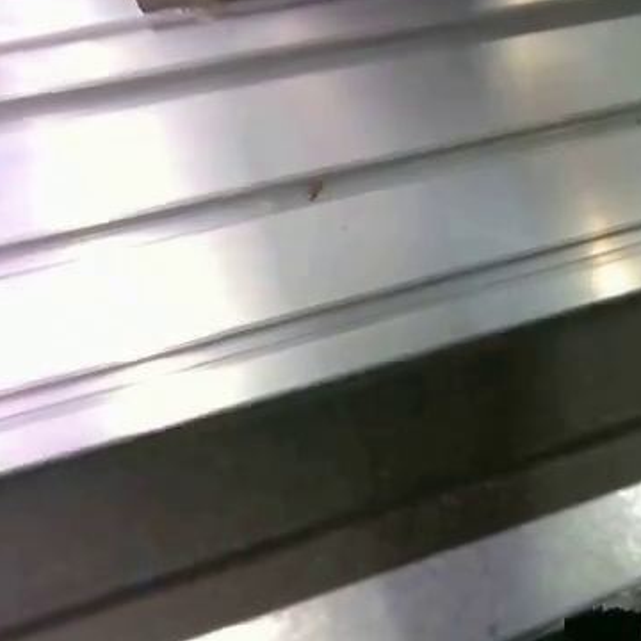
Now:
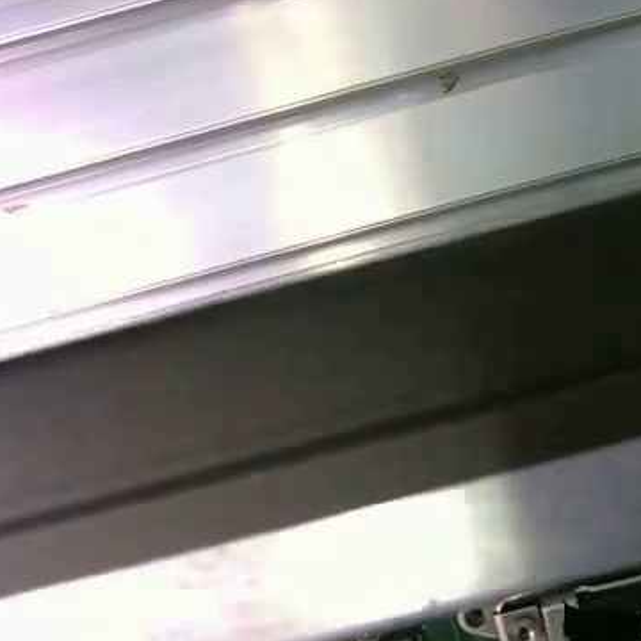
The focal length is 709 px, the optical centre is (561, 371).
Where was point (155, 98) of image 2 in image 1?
out of view
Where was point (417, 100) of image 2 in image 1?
[280, 207]
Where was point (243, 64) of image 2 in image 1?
[93, 168]
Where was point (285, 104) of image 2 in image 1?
[141, 208]
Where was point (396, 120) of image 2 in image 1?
[262, 225]
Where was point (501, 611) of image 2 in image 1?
out of view
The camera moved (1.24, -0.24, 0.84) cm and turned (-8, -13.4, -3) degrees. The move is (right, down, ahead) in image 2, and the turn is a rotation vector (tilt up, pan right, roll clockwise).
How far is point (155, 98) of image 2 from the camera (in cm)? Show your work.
Same point in image 1: out of view, so can't triangulate
Depth by eye ≈ 20.1 cm
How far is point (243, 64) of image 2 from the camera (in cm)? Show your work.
Same point in image 1: (93, 168)
Lens distortion: too large to triangulate
Depth by eye ≈ 20.3 cm
